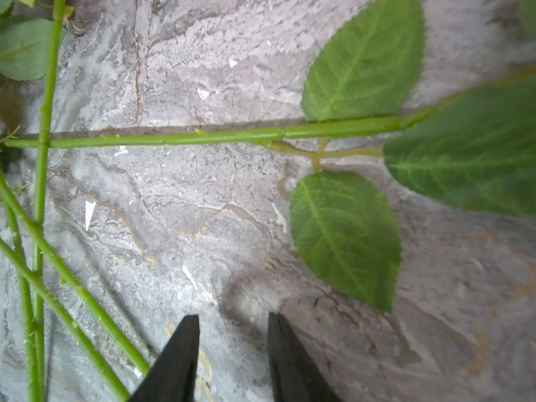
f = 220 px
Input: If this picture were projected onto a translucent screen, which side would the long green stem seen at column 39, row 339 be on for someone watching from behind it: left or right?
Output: right
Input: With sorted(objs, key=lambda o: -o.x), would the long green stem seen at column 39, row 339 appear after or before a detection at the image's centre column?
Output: after
